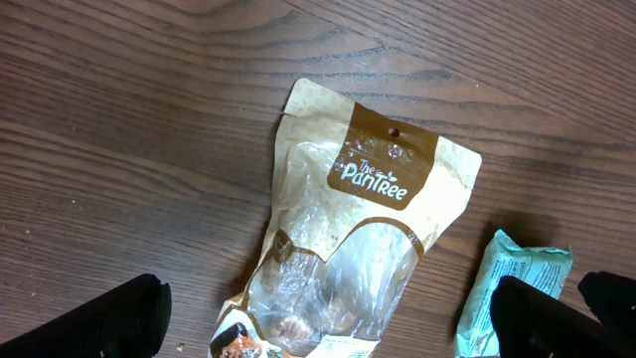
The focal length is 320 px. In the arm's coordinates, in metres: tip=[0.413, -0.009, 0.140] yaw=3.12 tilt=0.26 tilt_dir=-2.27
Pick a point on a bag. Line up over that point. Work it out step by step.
Bag: pixel (374, 178)
Where the gripper would land: (287, 186)
Error right in the image ≈ 0.060 m
Error up in the image ≈ 0.001 m
Image right, in the arm's axes = (cos(yaw), sin(yaw)) = (cos(3.12), sin(3.12)) = (-1.000, 0.022)
Image up, in the arm's axes = (-sin(yaw), cos(yaw)) = (-0.022, -1.000)
Move = error right × image right + error up × image up = 0.060 × (-1.000, 0.022) + 0.001 × (-0.022, -1.000) = (-0.060, 0.000) m
New position = tip + move = (0.413, -0.009) + (-0.060, 0.000) = (0.353, -0.009) m
Length of the move = √((-0.060)² + 0.000²) = 0.060 m
Lined up already (within 0.02 m)? 0.060 ≥ 0.02, so no
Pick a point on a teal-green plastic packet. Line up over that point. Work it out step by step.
Teal-green plastic packet: pixel (540, 265)
Where the gripper would land: (287, 186)
Error right in the image ≈ 0.197 m
Error up in the image ≈ -0.070 m
Image right, in the arm's axes = (cos(yaw), sin(yaw)) = (cos(3.12), sin(3.12)) = (-1.000, 0.022)
Image up, in the arm's axes = (-sin(yaw), cos(yaw)) = (-0.022, -1.000)
Move = error right × image right + error up × image up = 0.197 × (-1.000, 0.022) + (-0.070) × (-0.022, -1.000) = (-0.195, 0.074) m
New position = tip + move = (0.413, -0.009) + (-0.195, 0.074) = (0.218, 0.065) m
Length of the move = √((-0.195)² + 0.074²) = 0.209 m
Lined up already (within 0.02 m)? 0.209 ≥ 0.02, so no
